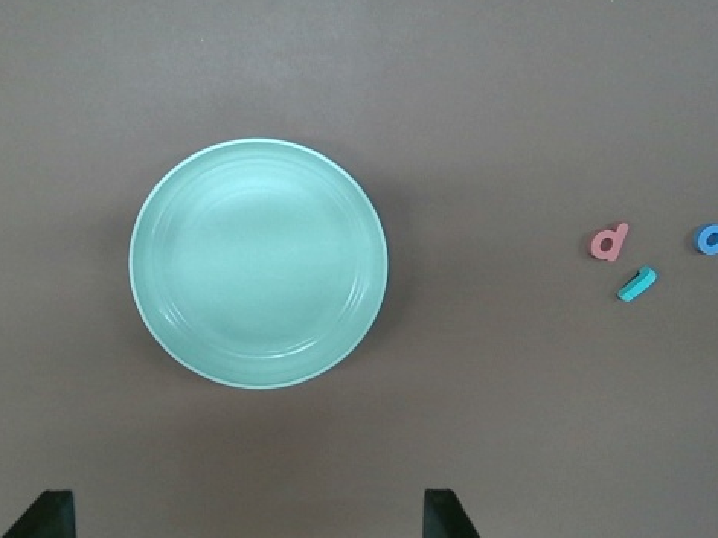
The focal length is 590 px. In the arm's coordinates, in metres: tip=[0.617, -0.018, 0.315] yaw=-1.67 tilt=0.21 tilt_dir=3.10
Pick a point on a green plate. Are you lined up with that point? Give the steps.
Green plate: pixel (258, 261)
Going straight down, the gripper lands at: (270, 242)
Error right in the picture ≈ -0.010 m
Error up in the picture ≈ -0.015 m
Picture right, in the arm's axes = (cos(yaw), sin(yaw)) = (cos(-1.67), sin(-1.67)) = (-0.099, -0.995)
Picture up, in the arm's axes = (-sin(yaw), cos(yaw)) = (0.995, -0.099)
Move = error right * picture right + error up * picture up = -0.010 * (-0.099, -0.995) + (-0.015) * (0.995, -0.099) = (-0.014, 0.011) m
Target = tip + move = (0.617, -0.018) + (-0.014, 0.011) = (0.603, -0.007) m
Length of the move = sqrt((-0.014)^2 + 0.011^2) = 0.018 m
Lined up (within 0.02 m)? 0.018 < 0.02, so yes
